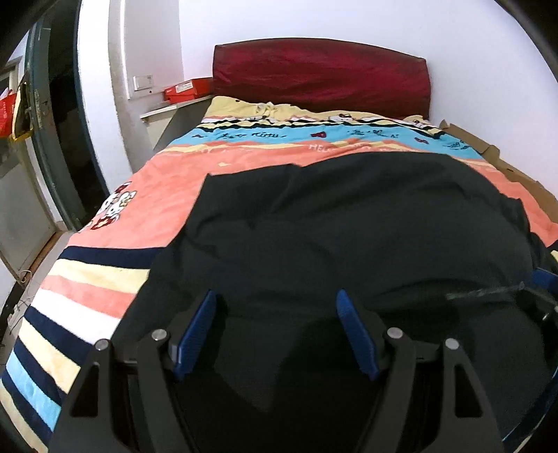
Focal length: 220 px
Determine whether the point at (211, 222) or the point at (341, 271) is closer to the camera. the point at (341, 271)
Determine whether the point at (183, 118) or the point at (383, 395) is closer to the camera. the point at (383, 395)
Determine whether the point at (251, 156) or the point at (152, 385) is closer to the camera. the point at (152, 385)
